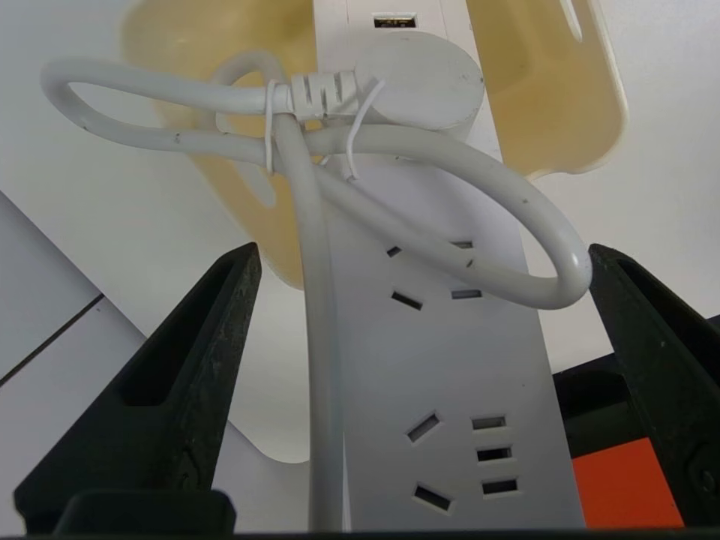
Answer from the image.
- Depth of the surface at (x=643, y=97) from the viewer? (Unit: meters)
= 0.234
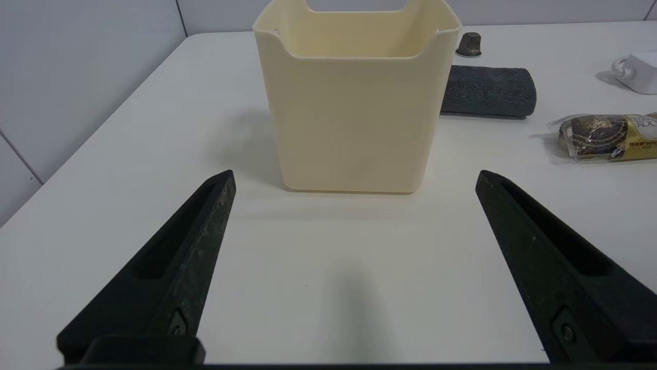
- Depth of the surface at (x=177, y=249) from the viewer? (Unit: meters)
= 0.088
